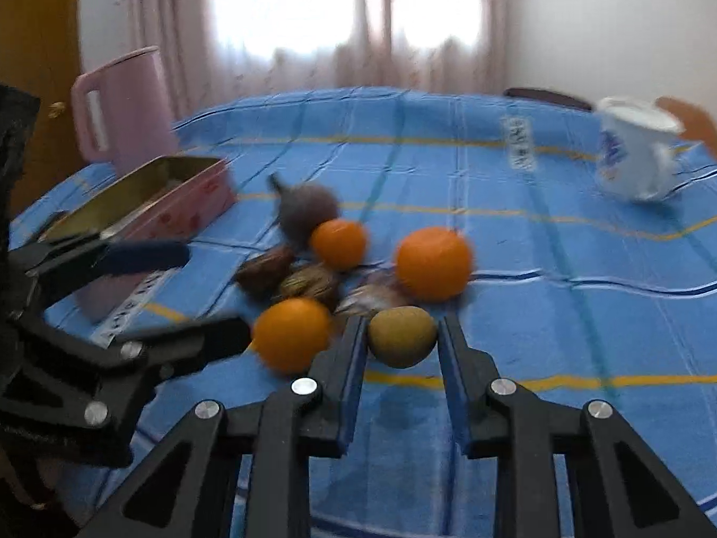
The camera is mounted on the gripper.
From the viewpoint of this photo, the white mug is 26 centimeters away.
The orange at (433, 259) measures 4 centimeters across.
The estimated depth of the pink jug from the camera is 37 centimeters.
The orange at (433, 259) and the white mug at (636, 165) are 26 centimeters apart.
